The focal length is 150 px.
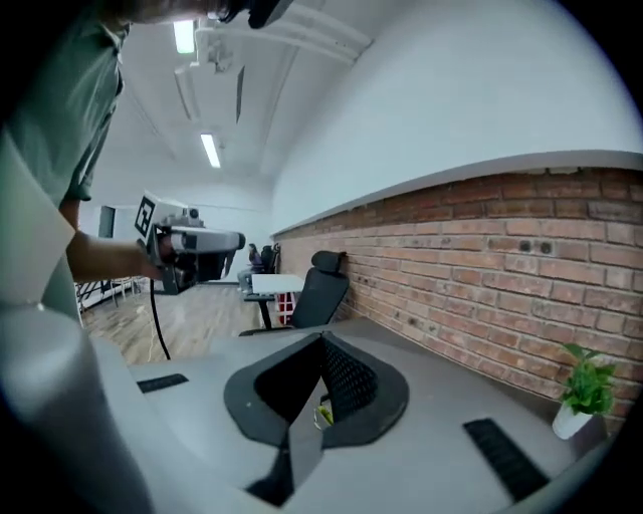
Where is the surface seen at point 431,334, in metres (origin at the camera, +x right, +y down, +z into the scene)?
(0.438, 0.315, 0.488)

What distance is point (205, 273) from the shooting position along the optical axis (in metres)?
0.214

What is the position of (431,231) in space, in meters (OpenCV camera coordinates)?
(0.439, -0.102, 0.526)

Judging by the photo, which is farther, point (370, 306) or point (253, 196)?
point (253, 196)

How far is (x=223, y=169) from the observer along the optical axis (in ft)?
10.102

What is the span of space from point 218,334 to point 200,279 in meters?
1.880

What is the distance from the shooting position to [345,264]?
105.0cm

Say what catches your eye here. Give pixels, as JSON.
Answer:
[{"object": "brick wall", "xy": [502, 262]}]

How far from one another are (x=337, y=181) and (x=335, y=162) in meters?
0.170

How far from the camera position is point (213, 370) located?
1.093 feet

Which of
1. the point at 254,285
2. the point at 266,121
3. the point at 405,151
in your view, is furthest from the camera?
the point at 266,121

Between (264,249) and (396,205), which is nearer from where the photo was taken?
(396,205)

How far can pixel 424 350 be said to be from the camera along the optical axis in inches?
19.05

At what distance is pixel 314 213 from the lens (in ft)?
3.987

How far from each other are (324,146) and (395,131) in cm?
78.6

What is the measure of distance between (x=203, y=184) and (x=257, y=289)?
358.1 cm

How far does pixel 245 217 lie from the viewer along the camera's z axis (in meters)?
3.470

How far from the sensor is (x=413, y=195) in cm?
59.3
